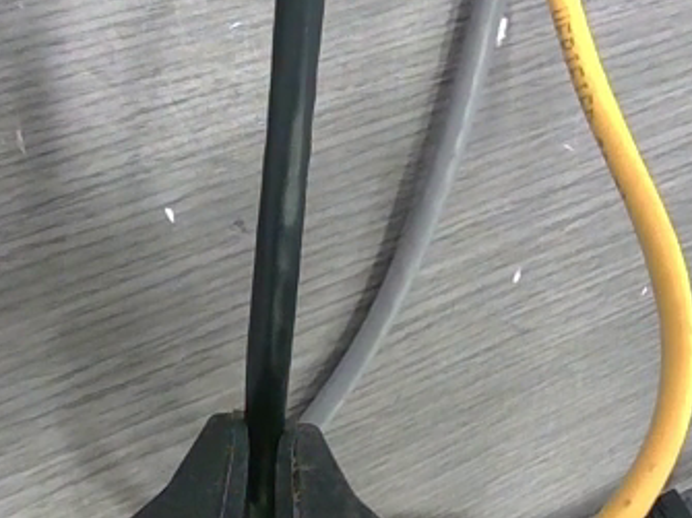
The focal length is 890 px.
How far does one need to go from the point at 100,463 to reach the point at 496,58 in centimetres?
12.2

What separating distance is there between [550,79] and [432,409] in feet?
0.281

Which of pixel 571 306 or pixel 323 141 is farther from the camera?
pixel 571 306

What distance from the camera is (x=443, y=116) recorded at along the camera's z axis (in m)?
0.197

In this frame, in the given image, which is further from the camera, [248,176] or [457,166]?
[457,166]

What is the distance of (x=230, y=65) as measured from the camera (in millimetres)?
167

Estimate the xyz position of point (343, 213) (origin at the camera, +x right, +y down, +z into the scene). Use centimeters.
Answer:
(-0.1, -0.9, 19.3)

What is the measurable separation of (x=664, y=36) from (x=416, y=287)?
84mm

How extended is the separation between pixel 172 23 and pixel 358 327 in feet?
0.272

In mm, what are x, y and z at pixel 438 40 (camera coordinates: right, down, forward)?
(18, -45, 189)

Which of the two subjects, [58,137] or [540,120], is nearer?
[58,137]

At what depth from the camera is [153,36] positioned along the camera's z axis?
15.7cm

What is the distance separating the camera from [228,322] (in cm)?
18.9

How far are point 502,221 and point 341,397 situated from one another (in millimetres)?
57

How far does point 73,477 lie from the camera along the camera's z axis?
18.3 cm

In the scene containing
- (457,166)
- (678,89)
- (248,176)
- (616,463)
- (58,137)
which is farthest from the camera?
(616,463)

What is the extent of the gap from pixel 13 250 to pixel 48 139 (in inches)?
0.84

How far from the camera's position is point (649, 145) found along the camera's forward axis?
23.3 cm

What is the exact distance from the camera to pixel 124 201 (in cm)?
16.6

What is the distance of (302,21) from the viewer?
12.4cm

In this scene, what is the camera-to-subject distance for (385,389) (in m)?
0.220

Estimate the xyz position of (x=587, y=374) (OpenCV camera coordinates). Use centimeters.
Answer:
(6.8, 3.3, 25.8)

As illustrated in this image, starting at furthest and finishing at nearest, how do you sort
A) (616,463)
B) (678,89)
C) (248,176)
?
(616,463) → (678,89) → (248,176)
